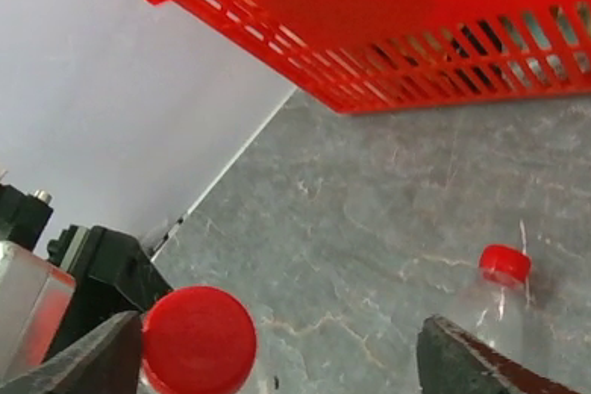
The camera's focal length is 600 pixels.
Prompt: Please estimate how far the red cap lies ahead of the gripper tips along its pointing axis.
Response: 15.5 cm.

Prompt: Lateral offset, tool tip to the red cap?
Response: Right: 14.3 cm.

